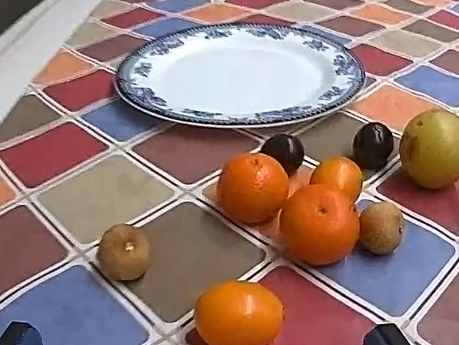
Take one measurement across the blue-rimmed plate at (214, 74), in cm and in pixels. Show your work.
Physical span ≈ 21.5 cm
Opposite edges: (116, 75), (364, 75)
Span in pixels = 364 - 116 = 248 px
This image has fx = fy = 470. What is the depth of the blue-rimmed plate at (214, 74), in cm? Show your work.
Depth = focal length * physical span / span in pixels = 470 * 21.5 / 248 = 40.7 cm
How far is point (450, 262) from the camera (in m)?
0.230
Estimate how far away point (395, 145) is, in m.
0.317
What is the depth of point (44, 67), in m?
0.467
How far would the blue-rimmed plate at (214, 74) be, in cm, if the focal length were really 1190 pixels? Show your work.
Depth = focal length * physical span / span in pixels = 1190 * 21.5 / 248 = 103.2 cm
